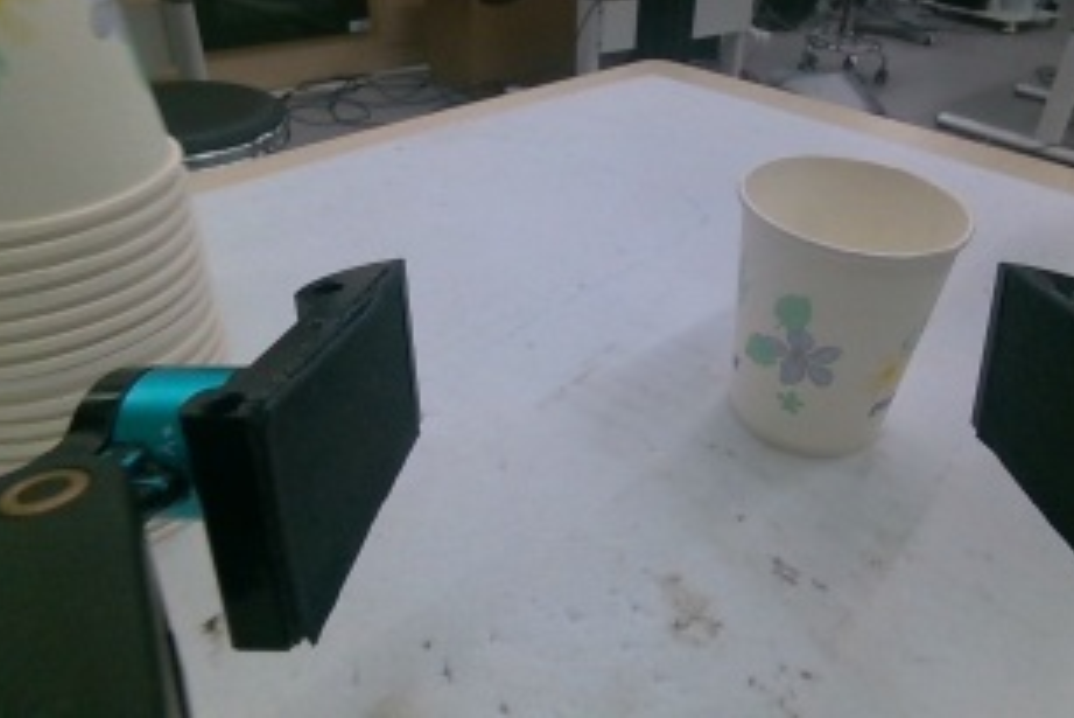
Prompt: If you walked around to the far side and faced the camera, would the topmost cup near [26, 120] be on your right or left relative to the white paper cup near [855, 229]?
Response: right

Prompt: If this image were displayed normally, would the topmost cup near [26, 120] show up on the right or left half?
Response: left

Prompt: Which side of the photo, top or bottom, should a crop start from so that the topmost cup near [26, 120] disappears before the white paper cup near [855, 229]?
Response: top

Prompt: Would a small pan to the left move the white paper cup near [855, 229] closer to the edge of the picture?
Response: yes

